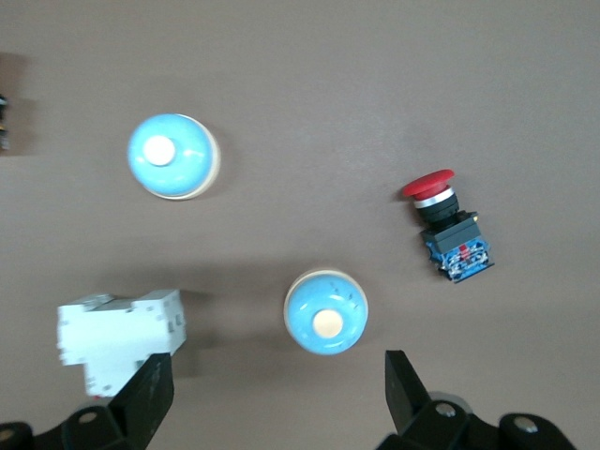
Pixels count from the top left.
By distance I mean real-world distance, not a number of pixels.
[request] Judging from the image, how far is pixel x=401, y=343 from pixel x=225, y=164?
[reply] Around 201 mm.
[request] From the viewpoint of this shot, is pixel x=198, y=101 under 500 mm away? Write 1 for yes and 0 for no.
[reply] 1
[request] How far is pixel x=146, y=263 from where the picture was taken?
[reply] Around 286 mm.
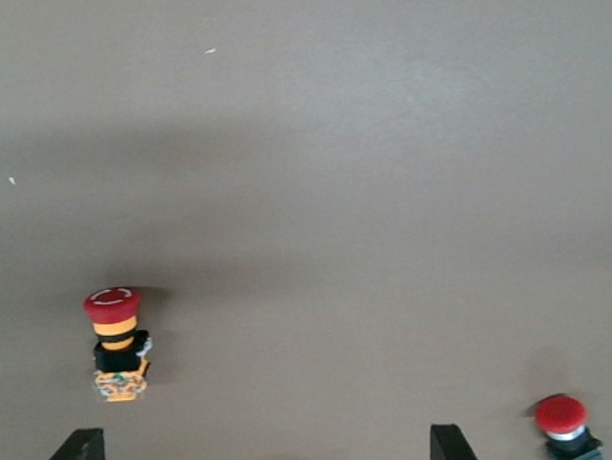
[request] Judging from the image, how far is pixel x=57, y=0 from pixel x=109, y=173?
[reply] Around 119 mm.
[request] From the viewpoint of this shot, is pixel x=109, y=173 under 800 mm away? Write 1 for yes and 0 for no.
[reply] 1
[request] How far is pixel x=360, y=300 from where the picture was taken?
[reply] Around 424 mm.
